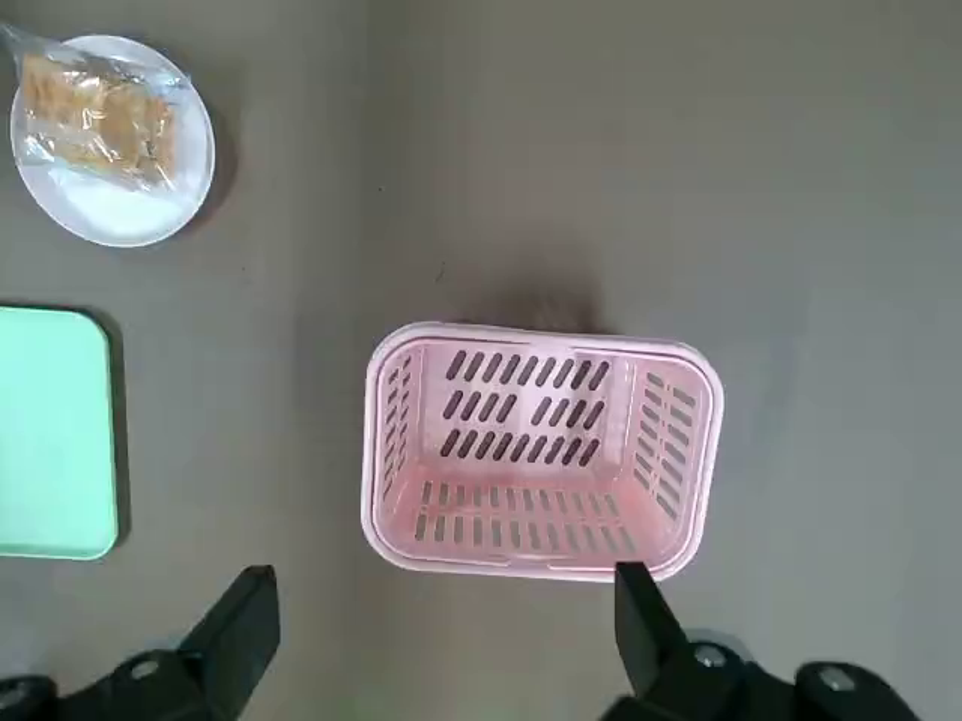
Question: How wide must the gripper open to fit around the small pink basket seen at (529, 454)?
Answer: 10.9 inches

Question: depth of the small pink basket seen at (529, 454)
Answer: 24.2 inches

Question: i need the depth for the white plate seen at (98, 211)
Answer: 22.0 inches

